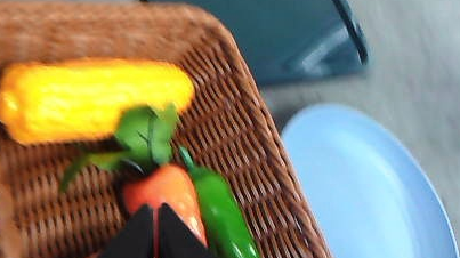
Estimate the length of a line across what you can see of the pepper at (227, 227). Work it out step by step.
True size ≈ 2.4 cm
Opposite edges: (207, 237), (244, 220)
Apparent size = √((244 - 207)² + (237 - 220)²) = 41 px
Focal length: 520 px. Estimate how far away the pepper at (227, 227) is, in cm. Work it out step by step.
Depth = focal length · true size / apparent size = 520 · 2.4 / 41 = 30.4 cm
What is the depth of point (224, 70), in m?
0.35
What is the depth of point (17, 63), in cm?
30.0
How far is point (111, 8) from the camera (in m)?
0.31
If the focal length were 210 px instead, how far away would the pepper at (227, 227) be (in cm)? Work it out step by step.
Depth = focal length · true size / apparent size = 210 · 2.4 / 41 = 12.3 cm
